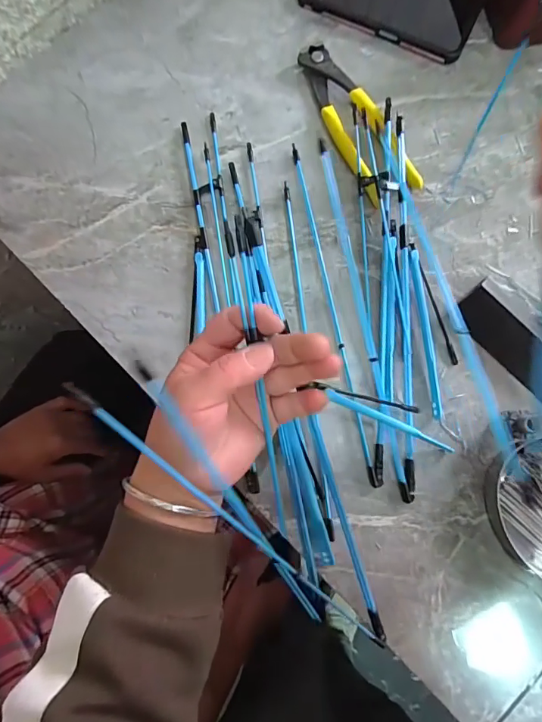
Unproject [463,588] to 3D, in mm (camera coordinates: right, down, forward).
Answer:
(154, 182, 355)

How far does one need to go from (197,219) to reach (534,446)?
34.0 centimetres

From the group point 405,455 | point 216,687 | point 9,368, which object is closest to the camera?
point 405,455

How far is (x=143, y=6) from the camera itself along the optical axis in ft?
1.42

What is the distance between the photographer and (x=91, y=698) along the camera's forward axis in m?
0.22

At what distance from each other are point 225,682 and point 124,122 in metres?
0.59

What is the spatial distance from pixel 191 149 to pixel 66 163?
116 mm

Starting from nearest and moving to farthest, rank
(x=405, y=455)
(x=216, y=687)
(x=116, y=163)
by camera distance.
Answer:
(x=405, y=455) < (x=116, y=163) < (x=216, y=687)

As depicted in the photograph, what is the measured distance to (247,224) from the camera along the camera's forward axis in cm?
39.5

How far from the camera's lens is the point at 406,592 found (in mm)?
353

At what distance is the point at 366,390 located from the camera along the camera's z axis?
37.2 centimetres

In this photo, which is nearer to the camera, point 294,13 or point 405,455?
point 405,455

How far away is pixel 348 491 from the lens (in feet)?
1.20

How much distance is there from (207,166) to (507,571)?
1.406 feet

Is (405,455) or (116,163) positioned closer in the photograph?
(405,455)

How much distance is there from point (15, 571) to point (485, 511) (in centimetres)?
46.3

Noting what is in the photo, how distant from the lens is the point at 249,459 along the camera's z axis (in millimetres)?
278

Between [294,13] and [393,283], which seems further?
[294,13]

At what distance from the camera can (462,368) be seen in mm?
377

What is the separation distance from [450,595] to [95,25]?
60.8 cm

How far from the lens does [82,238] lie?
1.302ft

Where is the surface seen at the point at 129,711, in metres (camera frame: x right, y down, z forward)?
(-0.073, 0.180, 0.227)

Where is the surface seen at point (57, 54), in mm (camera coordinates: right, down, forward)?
(-205, -294, 425)
